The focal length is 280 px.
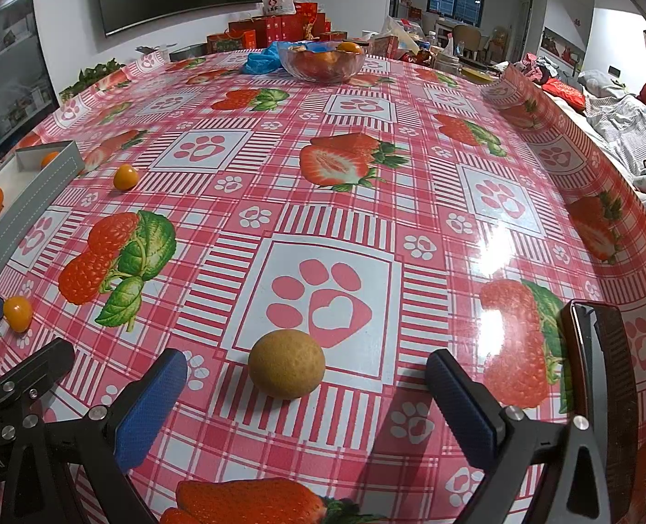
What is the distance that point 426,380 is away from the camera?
108mm

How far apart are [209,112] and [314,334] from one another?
0.904 ft

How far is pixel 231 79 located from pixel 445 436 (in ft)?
1.549

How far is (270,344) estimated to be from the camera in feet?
0.302

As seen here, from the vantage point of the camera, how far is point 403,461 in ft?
0.289

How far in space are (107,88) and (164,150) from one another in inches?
15.97

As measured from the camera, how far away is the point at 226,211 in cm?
16.6

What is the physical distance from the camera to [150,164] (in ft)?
0.662

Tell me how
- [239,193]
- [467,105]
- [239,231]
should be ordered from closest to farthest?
[239,231] → [239,193] → [467,105]

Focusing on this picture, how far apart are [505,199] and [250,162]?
20.6cm

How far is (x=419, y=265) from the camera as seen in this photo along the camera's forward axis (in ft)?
0.483

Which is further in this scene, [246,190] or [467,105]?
[467,105]

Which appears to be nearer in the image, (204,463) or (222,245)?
(204,463)

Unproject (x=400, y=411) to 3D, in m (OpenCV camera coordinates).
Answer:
(0.033, 0.061, 0.101)

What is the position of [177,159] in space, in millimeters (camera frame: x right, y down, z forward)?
(-120, -87, 204)

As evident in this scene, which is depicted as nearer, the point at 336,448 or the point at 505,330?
the point at 336,448

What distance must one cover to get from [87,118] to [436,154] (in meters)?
0.526

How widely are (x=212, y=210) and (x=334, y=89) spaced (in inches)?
10.07

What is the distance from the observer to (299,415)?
0.099m

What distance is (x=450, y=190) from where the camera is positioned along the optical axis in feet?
0.632

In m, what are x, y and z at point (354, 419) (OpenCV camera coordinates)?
(0.013, 0.062, 0.099)

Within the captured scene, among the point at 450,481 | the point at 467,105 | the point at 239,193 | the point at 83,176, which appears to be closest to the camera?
the point at 450,481

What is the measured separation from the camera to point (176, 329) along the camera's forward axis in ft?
0.383
